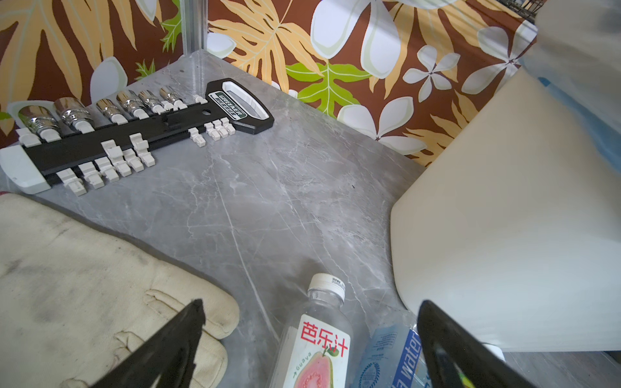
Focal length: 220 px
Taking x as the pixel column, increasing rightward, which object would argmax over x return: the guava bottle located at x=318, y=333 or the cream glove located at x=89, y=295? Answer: the guava bottle
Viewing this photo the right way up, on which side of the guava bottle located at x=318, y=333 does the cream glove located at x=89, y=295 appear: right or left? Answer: left
